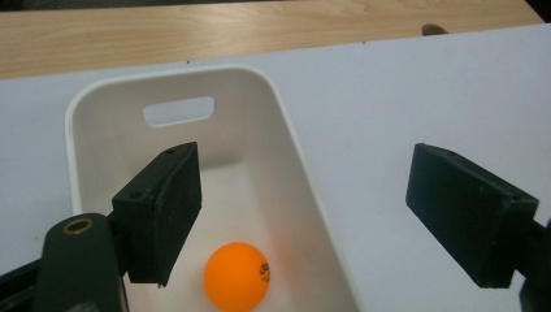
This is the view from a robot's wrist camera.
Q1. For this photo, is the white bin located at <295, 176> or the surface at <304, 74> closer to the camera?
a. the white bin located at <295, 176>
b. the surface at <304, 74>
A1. a

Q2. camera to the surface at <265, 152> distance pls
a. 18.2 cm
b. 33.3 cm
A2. a

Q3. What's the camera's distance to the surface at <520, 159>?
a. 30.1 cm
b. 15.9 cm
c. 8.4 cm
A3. a

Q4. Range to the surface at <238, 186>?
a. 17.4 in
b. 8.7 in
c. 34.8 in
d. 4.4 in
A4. b

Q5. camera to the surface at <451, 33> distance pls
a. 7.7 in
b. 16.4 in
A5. b

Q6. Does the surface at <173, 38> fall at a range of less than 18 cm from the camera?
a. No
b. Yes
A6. a

